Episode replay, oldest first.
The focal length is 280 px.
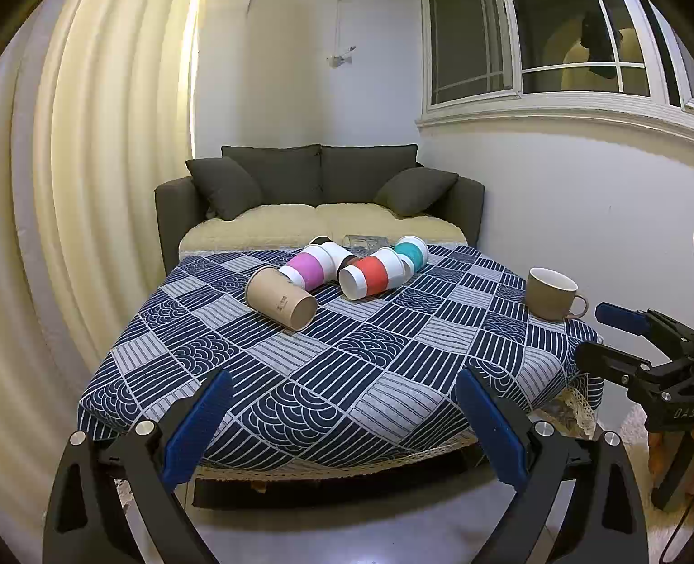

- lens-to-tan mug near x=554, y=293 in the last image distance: 14.3 inches.
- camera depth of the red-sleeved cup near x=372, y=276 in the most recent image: 17.0 inches.
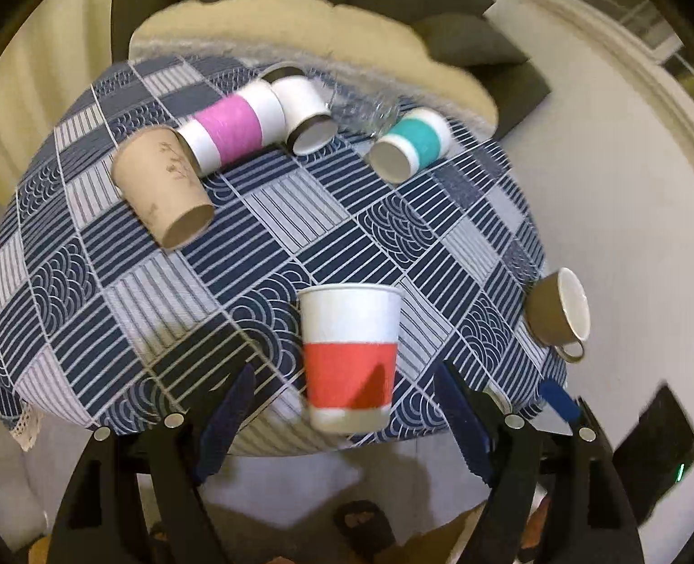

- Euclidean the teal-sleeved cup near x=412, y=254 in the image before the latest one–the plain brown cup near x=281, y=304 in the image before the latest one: 10.6 inches.
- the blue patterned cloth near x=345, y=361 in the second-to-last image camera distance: 12.2 inches.
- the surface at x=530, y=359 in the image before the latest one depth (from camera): 12.0 inches.
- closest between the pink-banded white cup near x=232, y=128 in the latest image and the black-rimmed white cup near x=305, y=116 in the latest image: The pink-banded white cup.
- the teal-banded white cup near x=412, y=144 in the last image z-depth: 10.4 inches.
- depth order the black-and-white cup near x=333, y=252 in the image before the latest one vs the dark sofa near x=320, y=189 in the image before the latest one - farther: The dark sofa.
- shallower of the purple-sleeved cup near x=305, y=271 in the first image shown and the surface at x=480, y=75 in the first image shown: The purple-sleeved cup near x=305, y=271 in the first image shown.
